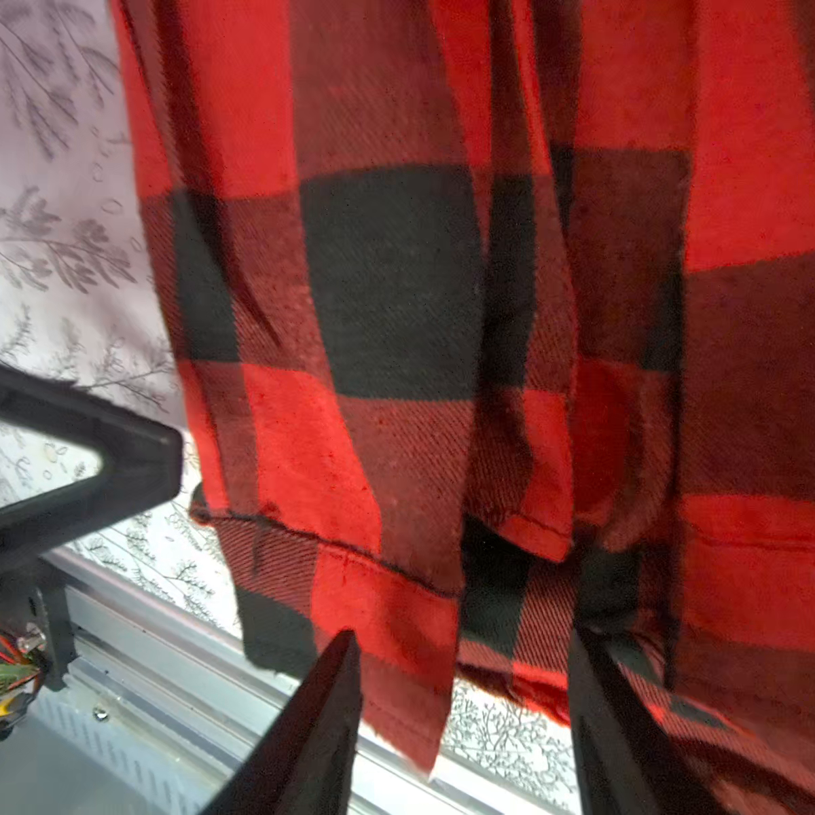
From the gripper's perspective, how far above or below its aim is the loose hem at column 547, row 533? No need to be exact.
Offset is 2 centimetres up.

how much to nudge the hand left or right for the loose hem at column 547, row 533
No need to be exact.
2 centimetres right or so.

